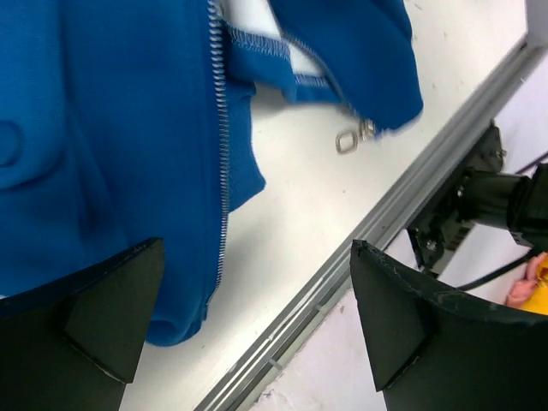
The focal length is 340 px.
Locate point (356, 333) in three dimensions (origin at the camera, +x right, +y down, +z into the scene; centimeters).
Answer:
(9.1, 12.7, 34.1)

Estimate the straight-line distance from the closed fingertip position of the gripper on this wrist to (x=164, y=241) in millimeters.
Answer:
57

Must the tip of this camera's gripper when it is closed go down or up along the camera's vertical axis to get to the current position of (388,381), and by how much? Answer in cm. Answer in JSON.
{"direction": "down", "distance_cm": 3.6}

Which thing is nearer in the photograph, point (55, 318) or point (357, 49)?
point (55, 318)

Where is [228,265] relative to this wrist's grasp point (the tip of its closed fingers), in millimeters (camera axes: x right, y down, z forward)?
(-23, 24, 91)

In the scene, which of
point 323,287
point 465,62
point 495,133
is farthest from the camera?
point 495,133

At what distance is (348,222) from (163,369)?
0.630ft

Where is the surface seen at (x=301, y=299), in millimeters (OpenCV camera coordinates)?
(30, 79, 292)

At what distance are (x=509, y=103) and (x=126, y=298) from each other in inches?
20.55

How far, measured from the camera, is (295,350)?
0.296 meters

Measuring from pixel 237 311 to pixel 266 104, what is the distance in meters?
0.152

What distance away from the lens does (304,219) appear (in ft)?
0.901

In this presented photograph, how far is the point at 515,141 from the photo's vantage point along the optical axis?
1.558 ft

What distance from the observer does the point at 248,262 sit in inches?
9.86

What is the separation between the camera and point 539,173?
0.328m

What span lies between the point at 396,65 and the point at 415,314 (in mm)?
236

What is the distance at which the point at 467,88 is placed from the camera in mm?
380

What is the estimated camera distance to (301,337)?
29.9cm

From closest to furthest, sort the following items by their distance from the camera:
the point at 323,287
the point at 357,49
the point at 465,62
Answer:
the point at 357,49 < the point at 323,287 < the point at 465,62

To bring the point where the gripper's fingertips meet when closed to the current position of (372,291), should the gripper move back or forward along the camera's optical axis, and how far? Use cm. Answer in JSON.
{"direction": "back", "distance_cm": 3.3}

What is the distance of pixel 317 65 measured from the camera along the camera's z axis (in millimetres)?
239

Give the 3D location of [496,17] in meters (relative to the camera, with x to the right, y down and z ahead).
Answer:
(0.265, -0.222, 0.386)

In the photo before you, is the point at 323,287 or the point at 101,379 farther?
the point at 323,287

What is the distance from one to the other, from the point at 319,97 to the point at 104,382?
0.733ft

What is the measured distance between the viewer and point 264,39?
17.7cm

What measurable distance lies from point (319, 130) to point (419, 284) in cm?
19.2

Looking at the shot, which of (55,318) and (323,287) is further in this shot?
(323,287)
